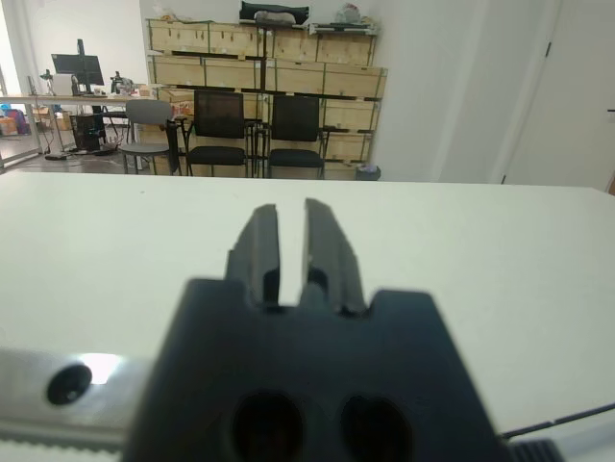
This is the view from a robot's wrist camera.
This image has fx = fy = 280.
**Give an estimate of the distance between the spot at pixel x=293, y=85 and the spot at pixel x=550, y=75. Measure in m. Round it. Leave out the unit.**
1.7

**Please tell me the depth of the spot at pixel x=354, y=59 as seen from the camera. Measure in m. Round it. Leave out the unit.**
2.3

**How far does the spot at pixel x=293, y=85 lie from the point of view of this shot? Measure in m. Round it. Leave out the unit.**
2.3

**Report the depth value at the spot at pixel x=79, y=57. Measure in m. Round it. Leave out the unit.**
2.7

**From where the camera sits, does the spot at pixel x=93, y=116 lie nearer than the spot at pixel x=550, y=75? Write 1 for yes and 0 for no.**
0

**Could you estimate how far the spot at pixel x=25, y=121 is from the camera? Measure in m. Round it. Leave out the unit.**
3.3

